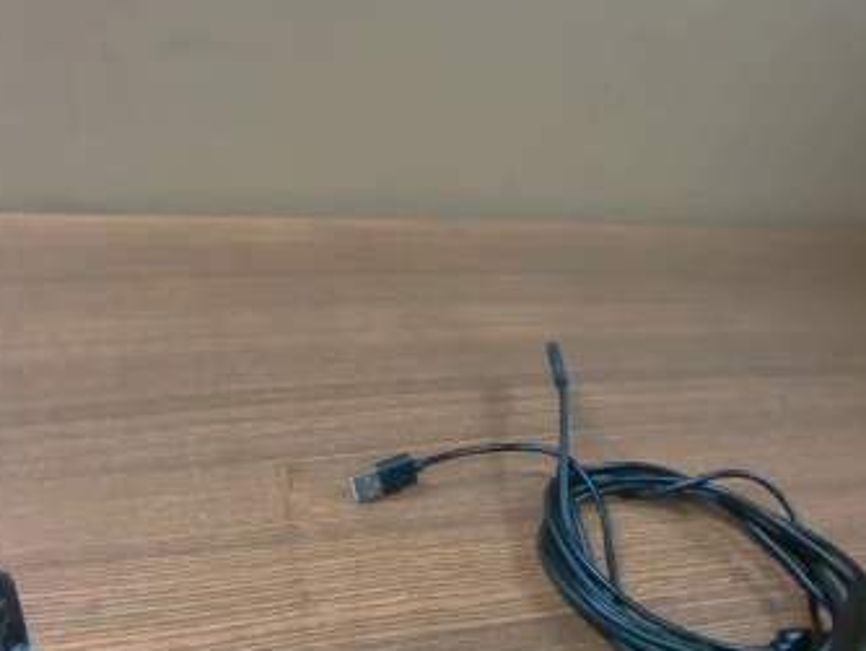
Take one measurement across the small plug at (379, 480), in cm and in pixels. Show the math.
Physical span ≈ 3.1 cm
Edge pixels: (353, 494), (416, 462)
Span in the image = √((416 − 353)² + (494 − 462)²) = 71 px
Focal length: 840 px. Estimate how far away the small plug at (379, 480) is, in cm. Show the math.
Distance = focal length × physical span / span in the image = 840 × 3.1 / 71 = 36.7 cm
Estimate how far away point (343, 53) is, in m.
0.586
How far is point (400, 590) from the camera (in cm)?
32.8
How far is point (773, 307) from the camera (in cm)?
60.2
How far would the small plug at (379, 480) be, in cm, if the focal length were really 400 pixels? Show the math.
Distance = focal length × physical span / span in the image = 400 × 3.1 / 71 = 17.5 cm
